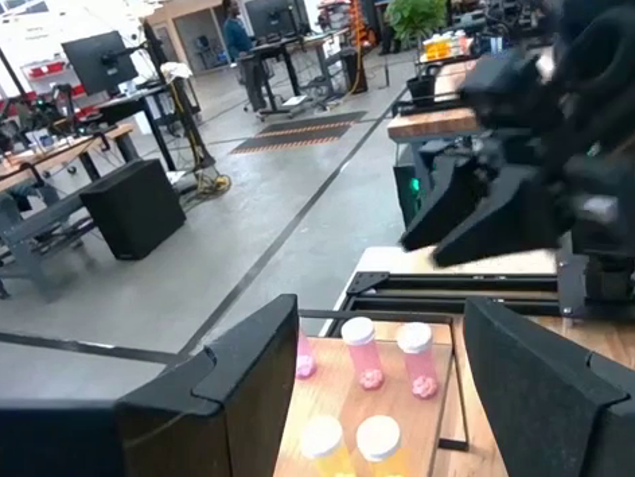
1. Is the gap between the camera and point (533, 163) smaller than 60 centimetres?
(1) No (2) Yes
2
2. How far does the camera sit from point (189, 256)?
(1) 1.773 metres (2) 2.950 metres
2
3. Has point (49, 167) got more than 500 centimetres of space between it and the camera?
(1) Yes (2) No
2
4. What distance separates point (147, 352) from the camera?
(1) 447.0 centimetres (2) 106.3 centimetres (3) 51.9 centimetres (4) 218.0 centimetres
4
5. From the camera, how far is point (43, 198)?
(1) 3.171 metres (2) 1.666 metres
1
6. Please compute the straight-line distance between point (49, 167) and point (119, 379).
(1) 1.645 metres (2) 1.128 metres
1
